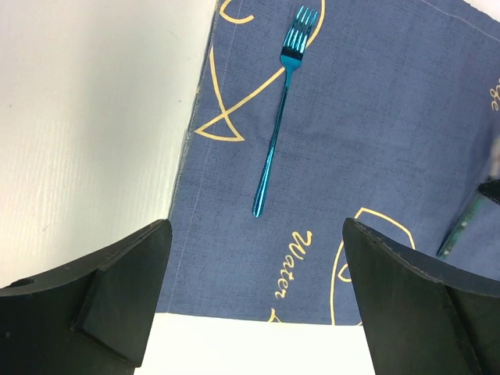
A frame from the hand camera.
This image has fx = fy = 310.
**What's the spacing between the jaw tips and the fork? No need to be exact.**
24 cm away.

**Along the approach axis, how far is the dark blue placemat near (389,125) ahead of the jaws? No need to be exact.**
I'd say 21 cm.

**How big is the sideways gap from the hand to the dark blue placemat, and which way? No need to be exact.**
Should be 16 cm right.

